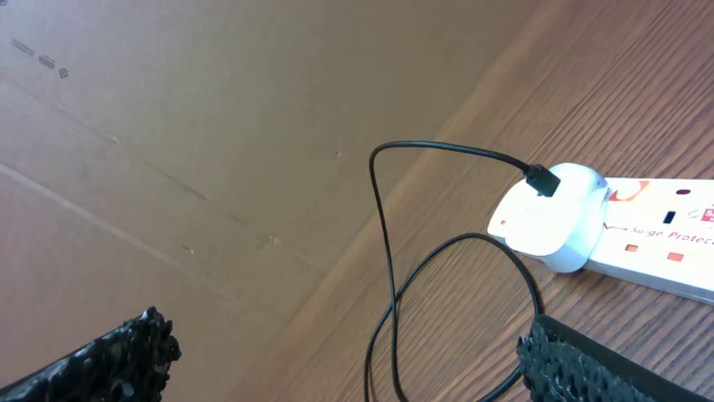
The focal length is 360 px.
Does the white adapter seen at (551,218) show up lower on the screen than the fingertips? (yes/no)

No

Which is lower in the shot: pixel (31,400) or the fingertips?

Pixel (31,400)

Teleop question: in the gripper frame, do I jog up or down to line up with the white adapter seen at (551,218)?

Down

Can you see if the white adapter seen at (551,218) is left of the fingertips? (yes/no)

No

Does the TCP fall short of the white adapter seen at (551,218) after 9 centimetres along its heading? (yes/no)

Yes

